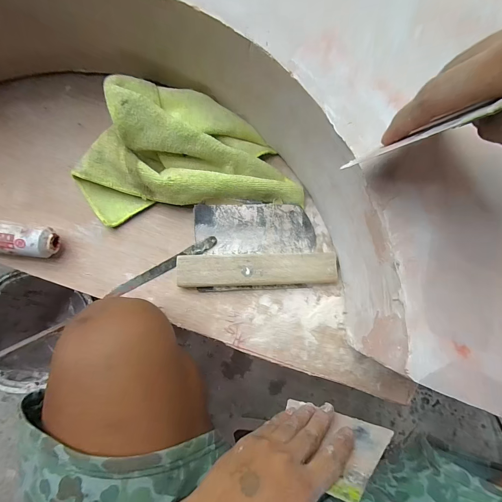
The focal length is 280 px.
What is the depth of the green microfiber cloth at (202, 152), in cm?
34.1
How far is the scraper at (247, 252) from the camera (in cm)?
36.2
